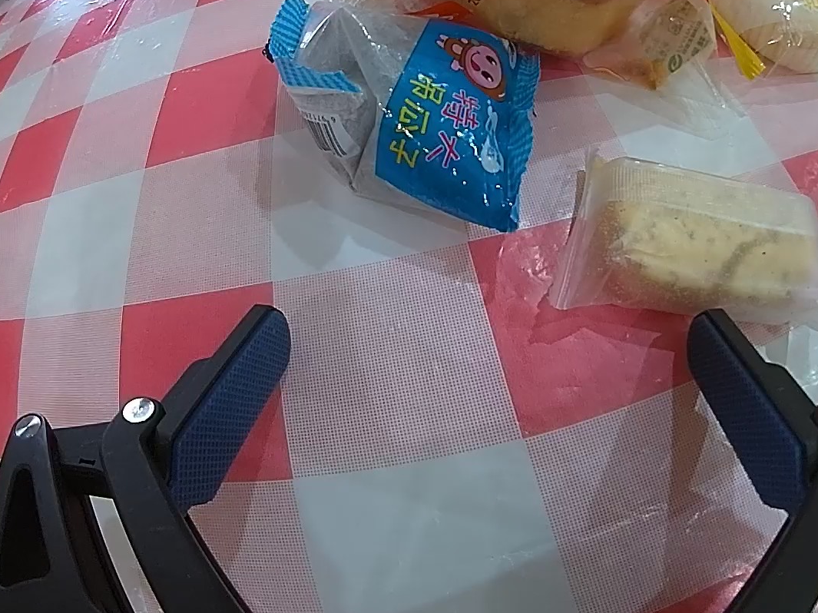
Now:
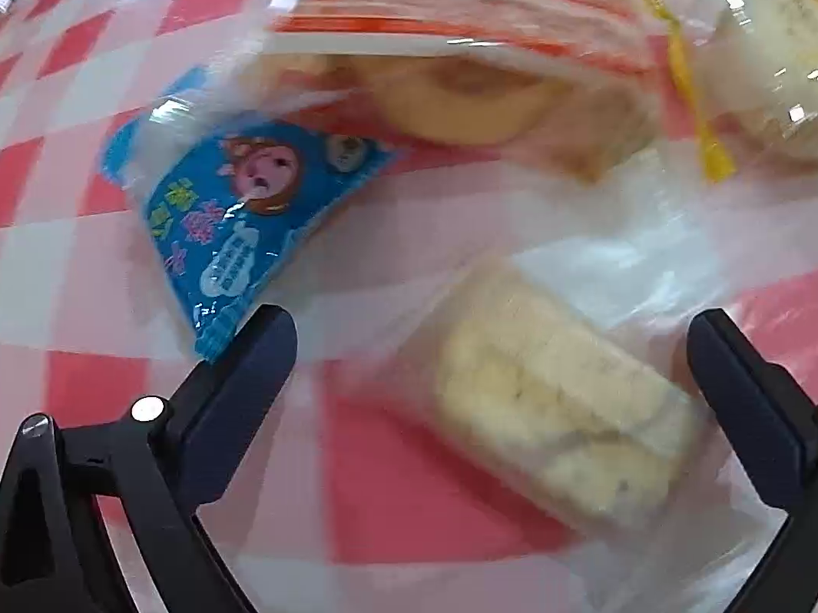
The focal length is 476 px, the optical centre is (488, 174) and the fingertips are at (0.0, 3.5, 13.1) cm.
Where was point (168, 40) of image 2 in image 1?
[212, 8]
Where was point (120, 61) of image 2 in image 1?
[159, 31]
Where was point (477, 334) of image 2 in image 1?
[636, 199]
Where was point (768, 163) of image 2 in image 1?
[780, 73]
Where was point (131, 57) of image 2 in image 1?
[172, 27]
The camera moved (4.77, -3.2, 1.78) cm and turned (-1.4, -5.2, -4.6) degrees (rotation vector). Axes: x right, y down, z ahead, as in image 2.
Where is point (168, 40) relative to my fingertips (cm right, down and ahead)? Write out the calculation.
Same point in image 1: (212, 8)
Lens distortion: too large to triangulate
Depth by eye ≈ 19.2 cm
Right of the camera ≈ -16.0 cm
Down from the camera ≈ -6.7 cm
Offset = (right, down, depth) - fingertips = (-16.0, -6.7, 19.2) - (0.0, 3.5, 13.1) = (-16.0, -10.2, 6.1) cm
Between the fingers? no
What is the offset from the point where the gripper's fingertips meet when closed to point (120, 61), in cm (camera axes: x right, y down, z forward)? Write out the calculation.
Same point in image 1: (159, 31)
Lens distortion: too large to triangulate
Depth by eye ≈ 18.7 cm
Right of the camera ≈ -19.1 cm
Down from the camera ≈ -5.9 cm
Offset = (right, down, depth) - fingertips = (-19.1, -5.9, 18.7) - (0.0, 3.5, 13.1) = (-19.1, -9.4, 5.6) cm
Between the fingers? no
